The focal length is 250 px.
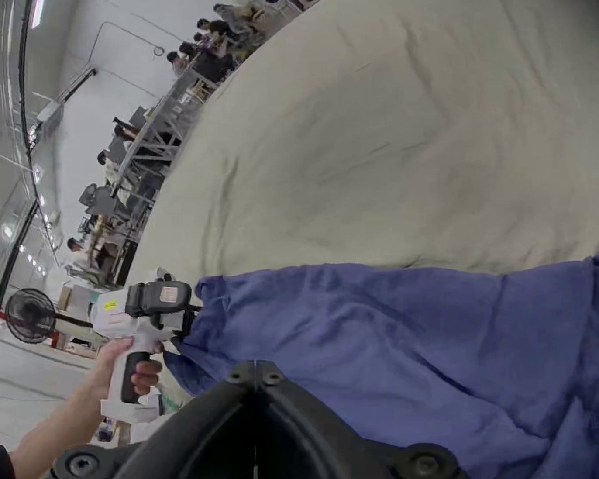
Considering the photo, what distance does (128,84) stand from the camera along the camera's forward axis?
20.044ft

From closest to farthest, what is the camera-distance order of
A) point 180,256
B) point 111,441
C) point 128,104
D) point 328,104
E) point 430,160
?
point 430,160
point 328,104
point 180,256
point 111,441
point 128,104

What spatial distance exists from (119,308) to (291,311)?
0.226m

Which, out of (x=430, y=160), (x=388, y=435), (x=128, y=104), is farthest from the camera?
(x=128, y=104)

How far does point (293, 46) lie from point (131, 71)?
29.033ft

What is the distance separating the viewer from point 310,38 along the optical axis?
0.600m

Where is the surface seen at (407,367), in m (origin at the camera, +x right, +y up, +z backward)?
(0.085, -0.092, -0.160)

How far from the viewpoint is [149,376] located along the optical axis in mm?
264

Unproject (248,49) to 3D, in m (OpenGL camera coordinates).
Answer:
(-0.774, 3.600, -3.735)

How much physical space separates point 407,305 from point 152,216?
1.185 meters

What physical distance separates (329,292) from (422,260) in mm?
89

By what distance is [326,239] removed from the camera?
0.891 feet

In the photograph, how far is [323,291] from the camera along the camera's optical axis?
0.764 feet

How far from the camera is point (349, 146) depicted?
1.004 ft

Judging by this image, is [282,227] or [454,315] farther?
[282,227]

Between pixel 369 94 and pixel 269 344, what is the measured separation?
0.359 m

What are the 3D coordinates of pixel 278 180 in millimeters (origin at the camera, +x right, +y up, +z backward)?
(-32, 93, -385)

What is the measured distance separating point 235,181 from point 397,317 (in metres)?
0.417

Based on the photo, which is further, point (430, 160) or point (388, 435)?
point (430, 160)

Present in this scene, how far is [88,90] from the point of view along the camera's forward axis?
5.836m

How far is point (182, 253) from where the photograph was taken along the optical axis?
0.544m

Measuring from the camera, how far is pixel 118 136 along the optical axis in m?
2.165

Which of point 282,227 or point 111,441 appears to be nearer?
point 282,227
